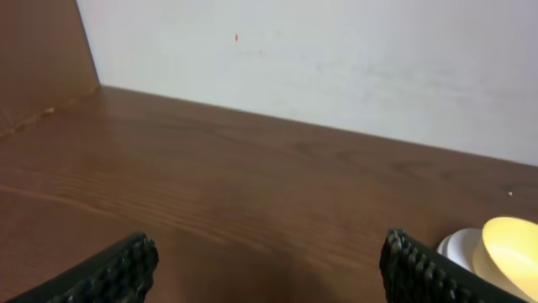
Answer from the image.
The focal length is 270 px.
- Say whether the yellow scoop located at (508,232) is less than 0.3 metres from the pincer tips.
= No.
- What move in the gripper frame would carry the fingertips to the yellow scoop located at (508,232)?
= 0.289 metres to the right, 0.160 metres down, 0.182 metres forward.
